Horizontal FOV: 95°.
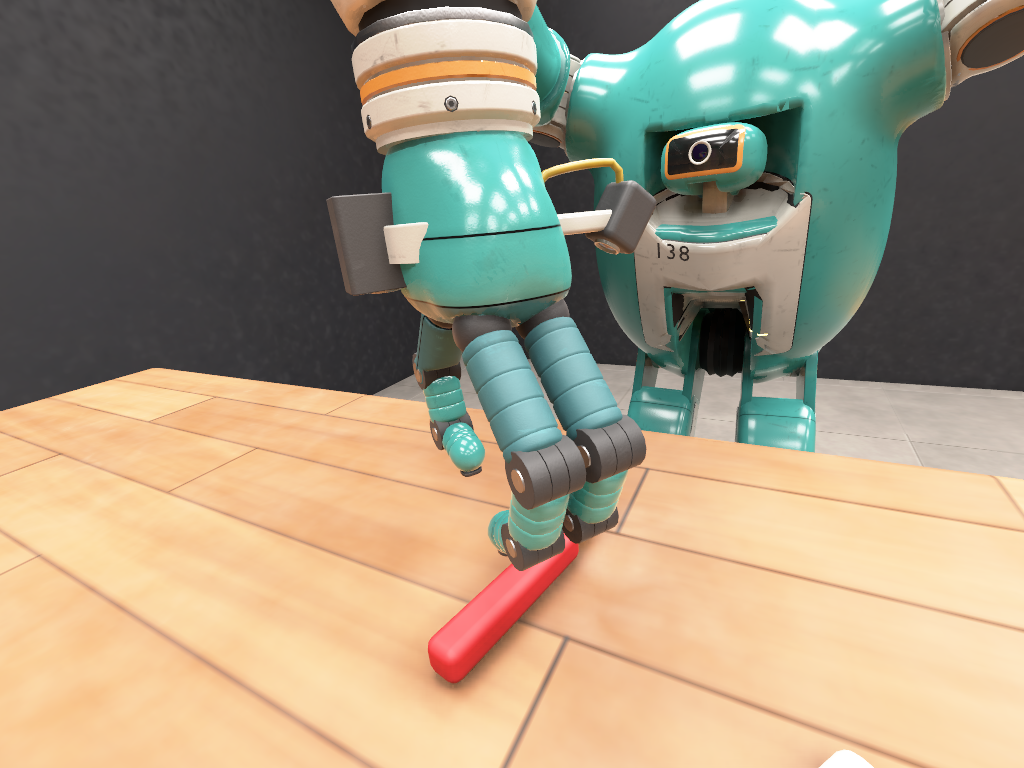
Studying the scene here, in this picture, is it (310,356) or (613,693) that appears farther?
(310,356)

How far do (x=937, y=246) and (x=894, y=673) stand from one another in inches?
108.93

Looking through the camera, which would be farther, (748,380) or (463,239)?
(748,380)

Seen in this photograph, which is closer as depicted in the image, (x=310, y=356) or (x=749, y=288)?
(x=749, y=288)

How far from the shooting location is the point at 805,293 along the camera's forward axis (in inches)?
22.74

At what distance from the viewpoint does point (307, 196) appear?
244.2 centimetres

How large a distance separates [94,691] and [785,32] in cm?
74.2

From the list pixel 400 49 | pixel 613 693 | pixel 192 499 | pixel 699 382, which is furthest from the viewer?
pixel 699 382

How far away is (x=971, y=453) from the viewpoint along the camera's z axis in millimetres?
1741

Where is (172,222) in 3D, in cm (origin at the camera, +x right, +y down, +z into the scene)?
(-138.4, -65.8, 190.9)

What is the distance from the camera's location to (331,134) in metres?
2.539

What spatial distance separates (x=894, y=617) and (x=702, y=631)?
0.280 ft

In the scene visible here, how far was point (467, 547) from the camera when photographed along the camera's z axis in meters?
0.281

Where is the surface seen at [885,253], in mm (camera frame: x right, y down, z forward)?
(1791, -626, 2245)

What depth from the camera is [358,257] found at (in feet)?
0.496

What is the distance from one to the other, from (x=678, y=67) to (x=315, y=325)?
238.2cm

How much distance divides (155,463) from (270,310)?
6.944ft

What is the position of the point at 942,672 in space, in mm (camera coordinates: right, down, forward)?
(170, 114, 185)

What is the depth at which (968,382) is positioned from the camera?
226.3 cm

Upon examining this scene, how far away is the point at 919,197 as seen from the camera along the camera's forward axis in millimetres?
2122

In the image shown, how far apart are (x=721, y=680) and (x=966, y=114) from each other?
9.311ft

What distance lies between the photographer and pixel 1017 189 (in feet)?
6.467

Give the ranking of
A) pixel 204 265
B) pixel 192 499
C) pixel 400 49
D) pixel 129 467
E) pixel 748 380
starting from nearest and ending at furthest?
pixel 400 49
pixel 192 499
pixel 129 467
pixel 748 380
pixel 204 265
